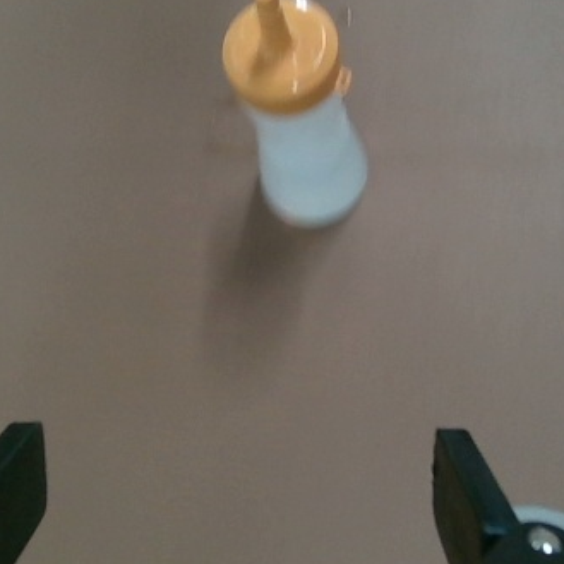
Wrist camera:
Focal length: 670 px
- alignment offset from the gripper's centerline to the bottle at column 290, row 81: Right 1.3 cm, up 9.8 cm.
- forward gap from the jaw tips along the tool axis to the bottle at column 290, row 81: 16.5 cm.
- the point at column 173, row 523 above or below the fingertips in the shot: Below.
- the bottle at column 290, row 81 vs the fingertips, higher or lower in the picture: Higher.
